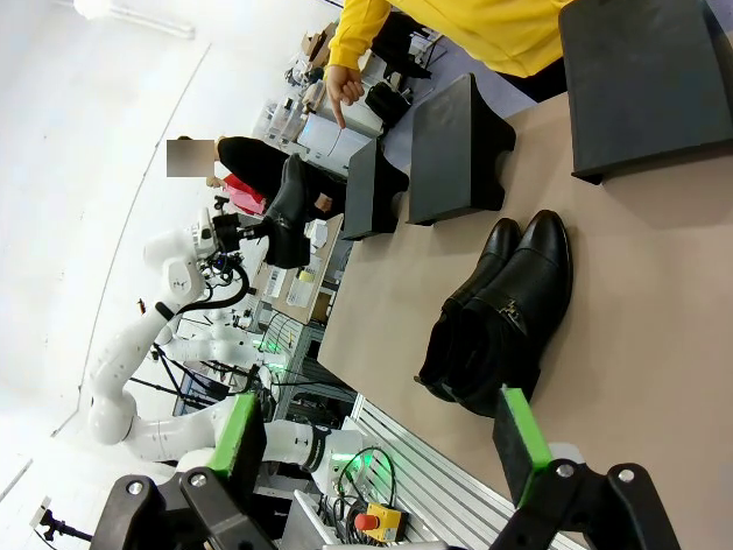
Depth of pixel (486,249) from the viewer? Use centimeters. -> It's 58.1 centimeters away.
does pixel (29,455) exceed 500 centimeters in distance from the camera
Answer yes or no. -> no
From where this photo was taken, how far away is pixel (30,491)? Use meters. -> That's 2.453 meters.
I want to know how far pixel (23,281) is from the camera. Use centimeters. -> Depth: 377.5 centimeters.
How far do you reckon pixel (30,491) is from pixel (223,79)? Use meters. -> That's roughly 4.945 meters.
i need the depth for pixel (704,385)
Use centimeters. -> 27.5 centimeters.
